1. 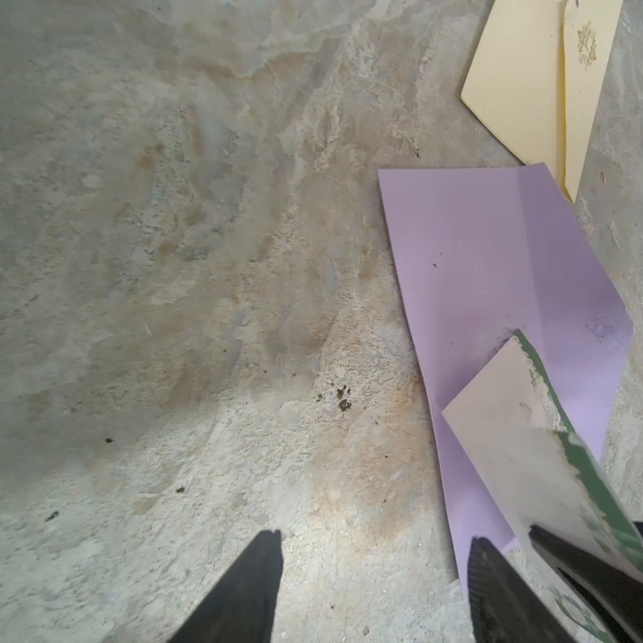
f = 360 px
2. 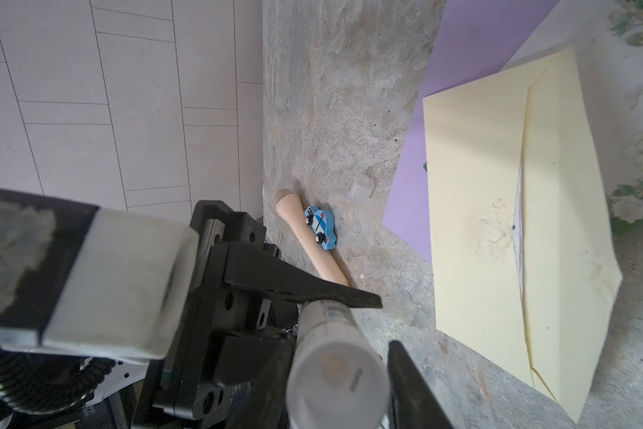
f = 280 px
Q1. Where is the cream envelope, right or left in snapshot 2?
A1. right

